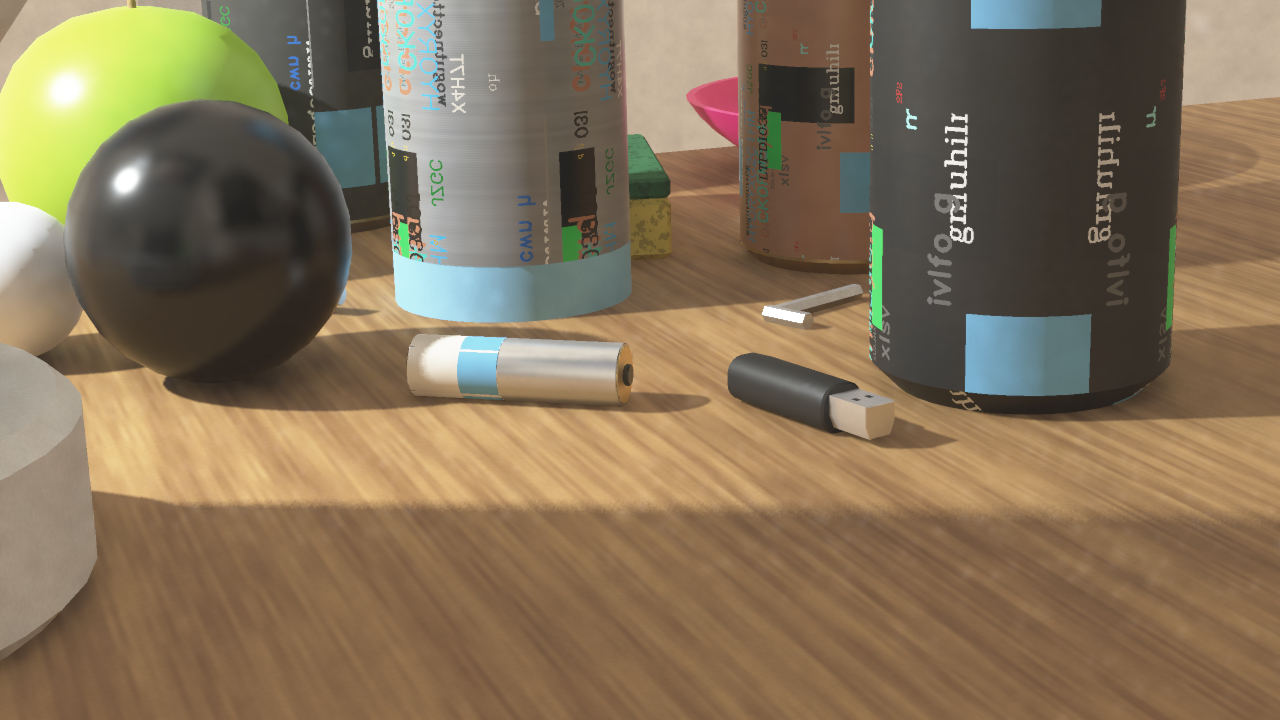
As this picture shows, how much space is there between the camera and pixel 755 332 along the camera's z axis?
517 millimetres

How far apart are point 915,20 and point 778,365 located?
8.0cm

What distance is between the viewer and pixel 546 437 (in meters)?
0.436

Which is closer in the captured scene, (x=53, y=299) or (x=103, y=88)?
(x=53, y=299)

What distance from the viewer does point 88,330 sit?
0.538m

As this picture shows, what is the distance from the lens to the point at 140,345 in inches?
18.18

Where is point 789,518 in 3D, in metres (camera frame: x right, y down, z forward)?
(0.028, 0.030, 0.383)

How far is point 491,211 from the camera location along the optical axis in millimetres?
526

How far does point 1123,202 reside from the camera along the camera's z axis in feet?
1.404

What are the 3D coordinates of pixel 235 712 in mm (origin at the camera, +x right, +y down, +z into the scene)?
(-61, 53, 306)

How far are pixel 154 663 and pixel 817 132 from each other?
294mm

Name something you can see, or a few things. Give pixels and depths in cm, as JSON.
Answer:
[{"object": "plug", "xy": [809, 396], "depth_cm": 43.2}, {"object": "hex key", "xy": [809, 305], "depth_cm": 53.3}]

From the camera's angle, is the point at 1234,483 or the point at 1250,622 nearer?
the point at 1250,622

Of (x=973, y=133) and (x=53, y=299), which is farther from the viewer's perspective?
(x=53, y=299)

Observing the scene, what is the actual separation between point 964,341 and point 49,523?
0.199 meters

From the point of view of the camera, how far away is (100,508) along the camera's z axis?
0.399 m

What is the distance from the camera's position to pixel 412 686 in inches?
12.35

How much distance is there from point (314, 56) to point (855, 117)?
0.582ft
